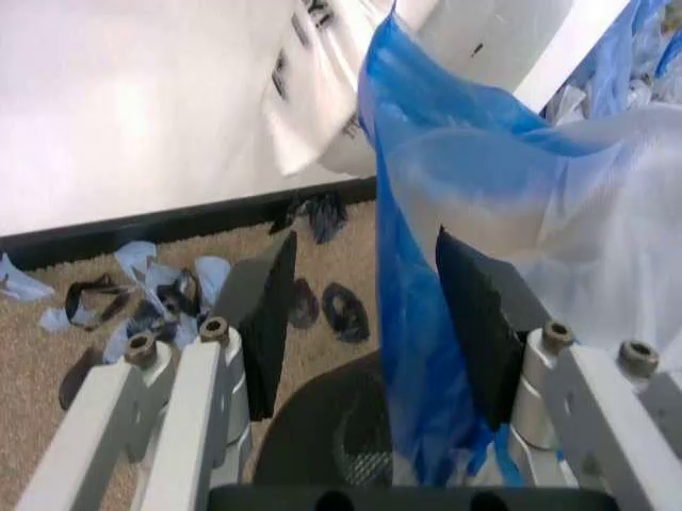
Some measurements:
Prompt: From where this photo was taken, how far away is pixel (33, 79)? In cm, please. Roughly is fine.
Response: About 29 cm.

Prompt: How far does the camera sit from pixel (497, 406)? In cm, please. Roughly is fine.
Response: About 10 cm.

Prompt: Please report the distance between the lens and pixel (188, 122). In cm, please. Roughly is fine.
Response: About 38 cm.

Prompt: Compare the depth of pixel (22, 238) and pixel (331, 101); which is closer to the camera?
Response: Pixel (331, 101).

